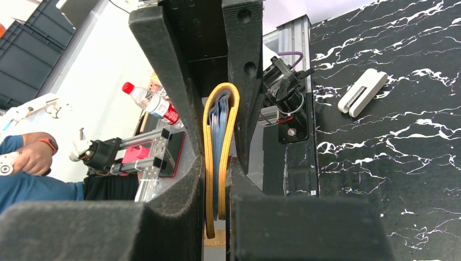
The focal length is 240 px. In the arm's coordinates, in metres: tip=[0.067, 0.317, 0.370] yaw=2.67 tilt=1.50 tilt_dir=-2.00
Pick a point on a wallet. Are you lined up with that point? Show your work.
Wallet: pixel (220, 147)
Going straight down, the gripper lands at: (343, 244)
Offset right in the picture ≈ 0.017 m, ignoring height (the point only appears left of the landing spot because of the viewpoint)
Offset up in the picture ≈ -0.006 m, ignoring height (the point only appears above the landing spot because of the viewpoint)
Picture right, in the arm's axes = (cos(yaw), sin(yaw)) = (cos(2.67), sin(2.67)) = (-0.891, 0.454)
Picture up, in the arm's axes = (-sin(yaw), cos(yaw)) = (-0.454, -0.891)
Move = offset right * picture right + offset up * picture up = 0.017 * (-0.891, 0.454) + (-0.006) * (-0.454, -0.891) = (-0.012, 0.013) m
New position = tip + move = (0.067, 0.317) + (-0.012, 0.013) = (0.055, 0.330) m
Distance to move = sqrt((-0.012)^2 + 0.013^2) = 0.018 m
Lined up (within 0.02 m)? 0.018 < 0.02, so yes
